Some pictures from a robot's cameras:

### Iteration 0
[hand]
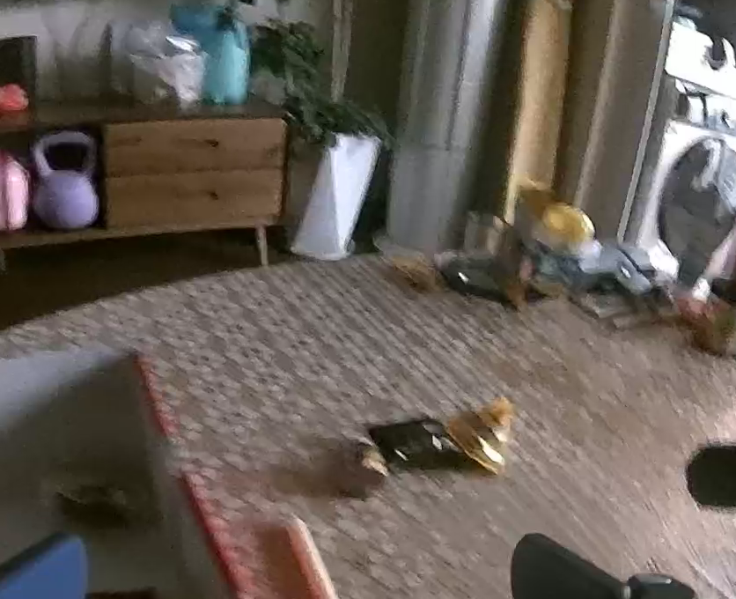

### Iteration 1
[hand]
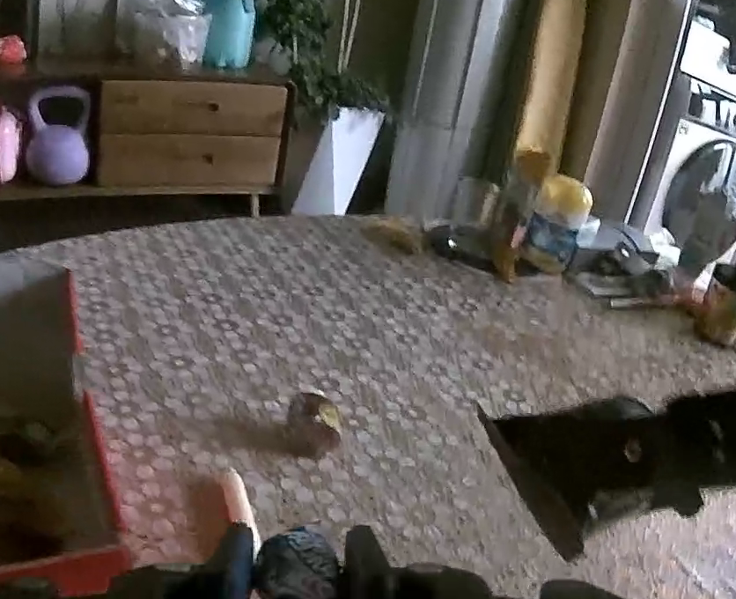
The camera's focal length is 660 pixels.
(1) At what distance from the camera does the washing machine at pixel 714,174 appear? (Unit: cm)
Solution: about 206.2 cm
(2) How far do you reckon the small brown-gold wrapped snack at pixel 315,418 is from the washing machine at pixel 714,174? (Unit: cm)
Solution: about 215.4 cm
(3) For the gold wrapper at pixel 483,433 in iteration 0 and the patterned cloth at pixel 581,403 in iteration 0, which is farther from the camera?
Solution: the patterned cloth
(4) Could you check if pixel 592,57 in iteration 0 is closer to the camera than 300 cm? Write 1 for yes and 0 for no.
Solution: 1
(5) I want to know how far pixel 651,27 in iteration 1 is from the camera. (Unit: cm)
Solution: about 161.6 cm
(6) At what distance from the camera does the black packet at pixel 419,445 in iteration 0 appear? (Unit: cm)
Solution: about 47.5 cm
